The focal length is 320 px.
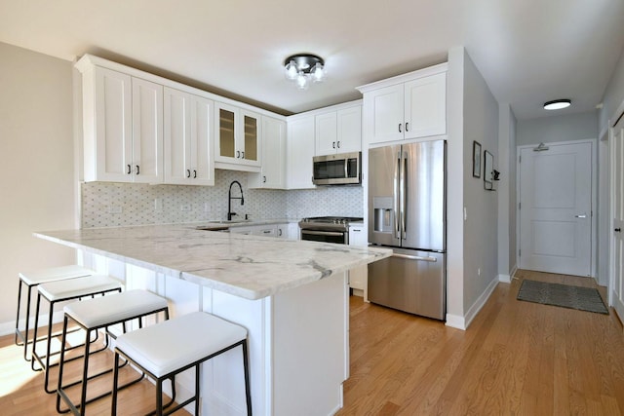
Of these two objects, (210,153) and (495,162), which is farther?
(495,162)

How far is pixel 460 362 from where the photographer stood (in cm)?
222

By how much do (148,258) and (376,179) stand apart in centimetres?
245

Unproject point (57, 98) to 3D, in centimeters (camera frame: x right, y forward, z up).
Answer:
(-236, 292, 101)

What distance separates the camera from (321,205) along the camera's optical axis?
184 inches

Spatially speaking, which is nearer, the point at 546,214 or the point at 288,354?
the point at 288,354

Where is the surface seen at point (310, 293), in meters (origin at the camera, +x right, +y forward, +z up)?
(-0.01, 1.46, -0.40)

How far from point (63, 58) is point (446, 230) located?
388 cm

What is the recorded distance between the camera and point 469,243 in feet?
9.87

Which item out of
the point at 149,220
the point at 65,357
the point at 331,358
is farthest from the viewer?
the point at 149,220

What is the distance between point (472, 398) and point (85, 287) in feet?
8.04

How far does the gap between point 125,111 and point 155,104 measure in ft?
1.00

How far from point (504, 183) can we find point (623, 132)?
1.67 meters

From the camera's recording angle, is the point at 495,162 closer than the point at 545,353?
No

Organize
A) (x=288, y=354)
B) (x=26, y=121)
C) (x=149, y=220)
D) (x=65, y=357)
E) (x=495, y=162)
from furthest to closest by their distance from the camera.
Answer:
(x=495, y=162) → (x=149, y=220) → (x=26, y=121) → (x=65, y=357) → (x=288, y=354)

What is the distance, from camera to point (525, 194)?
512cm

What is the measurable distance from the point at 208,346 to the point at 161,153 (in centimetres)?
251

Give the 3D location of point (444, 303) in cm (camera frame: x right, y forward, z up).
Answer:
(122, 291, -88)

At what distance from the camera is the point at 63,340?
165 centimetres

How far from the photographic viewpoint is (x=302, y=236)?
4039 mm

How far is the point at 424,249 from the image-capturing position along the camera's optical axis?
2988 millimetres

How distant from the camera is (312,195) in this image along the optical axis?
188 inches

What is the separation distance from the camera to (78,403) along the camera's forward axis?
1.79 metres
